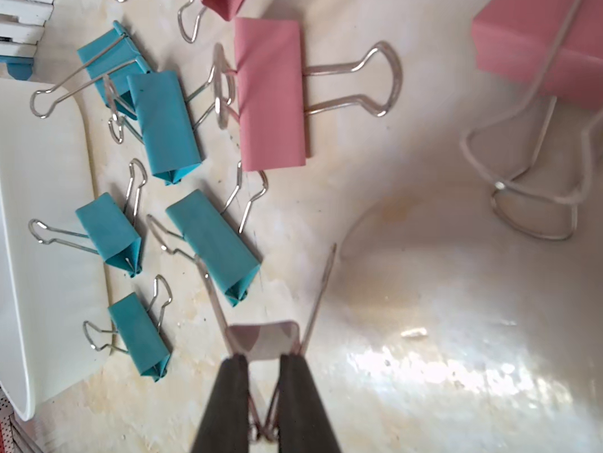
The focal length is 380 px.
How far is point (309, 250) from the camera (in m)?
0.153
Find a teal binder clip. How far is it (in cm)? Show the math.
Position in the image: (141, 333)
Opposite edges: (120, 300), (166, 372)
Span in the image = √((166 - 120)² + (372 - 300)²) = 85 px
Actual span ≈ 5.3 cm
Distance from the camera = focal length · actual span / span in the image = 380 · 5.3 / 85 = 23.7 cm
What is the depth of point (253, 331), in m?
0.104
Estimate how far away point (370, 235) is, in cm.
13.2
